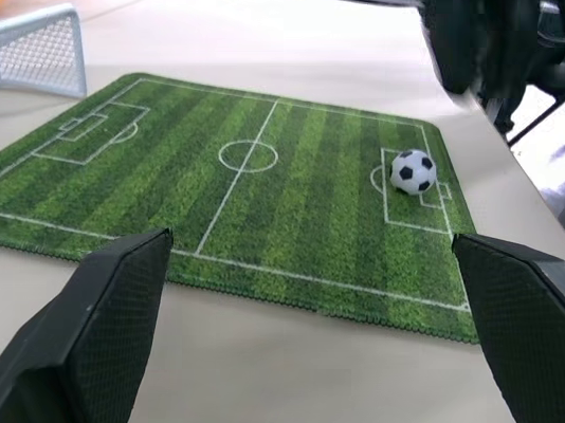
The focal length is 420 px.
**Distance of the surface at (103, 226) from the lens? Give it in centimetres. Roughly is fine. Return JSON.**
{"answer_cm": 18}

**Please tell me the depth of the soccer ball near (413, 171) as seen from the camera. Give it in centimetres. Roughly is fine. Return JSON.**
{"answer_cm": 21}

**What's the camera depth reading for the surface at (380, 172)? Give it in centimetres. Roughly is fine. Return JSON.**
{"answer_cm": 24}

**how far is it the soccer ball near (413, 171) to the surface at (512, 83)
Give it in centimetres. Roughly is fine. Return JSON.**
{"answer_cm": 6}

